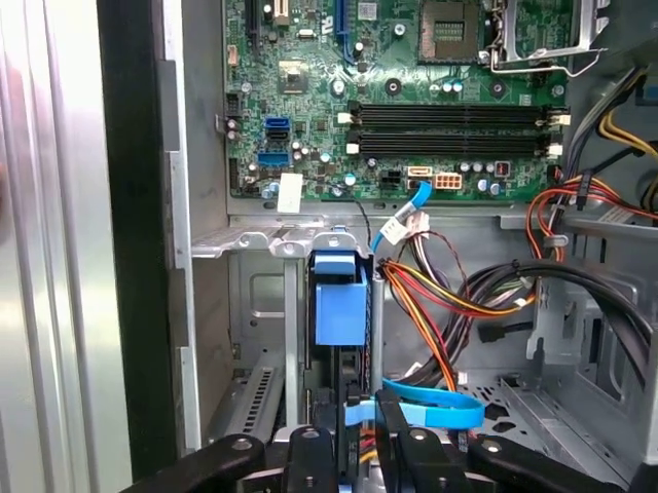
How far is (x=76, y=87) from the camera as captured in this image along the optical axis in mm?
309

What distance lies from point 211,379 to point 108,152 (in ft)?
0.521

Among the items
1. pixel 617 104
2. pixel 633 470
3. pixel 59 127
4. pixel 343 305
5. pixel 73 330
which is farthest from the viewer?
pixel 73 330

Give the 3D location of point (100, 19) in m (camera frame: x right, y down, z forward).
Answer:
(-0.079, -0.080, 0.138)

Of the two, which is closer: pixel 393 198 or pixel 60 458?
pixel 393 198

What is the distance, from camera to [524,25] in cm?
28.5

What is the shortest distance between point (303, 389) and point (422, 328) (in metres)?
0.105

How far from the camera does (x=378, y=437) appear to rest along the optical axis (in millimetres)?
137

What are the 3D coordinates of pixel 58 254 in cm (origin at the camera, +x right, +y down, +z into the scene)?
(-22.2, 0.2, 32.9)

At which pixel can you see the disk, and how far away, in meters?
(340, 304), 0.170 meters

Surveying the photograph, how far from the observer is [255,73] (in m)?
0.289

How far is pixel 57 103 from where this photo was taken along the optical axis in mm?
311

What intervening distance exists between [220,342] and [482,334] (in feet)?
0.682

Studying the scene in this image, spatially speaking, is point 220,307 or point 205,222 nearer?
point 205,222

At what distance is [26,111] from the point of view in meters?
0.312

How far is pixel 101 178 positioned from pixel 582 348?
0.410 m

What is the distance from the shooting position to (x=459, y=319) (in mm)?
270

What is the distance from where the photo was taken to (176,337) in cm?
16.0
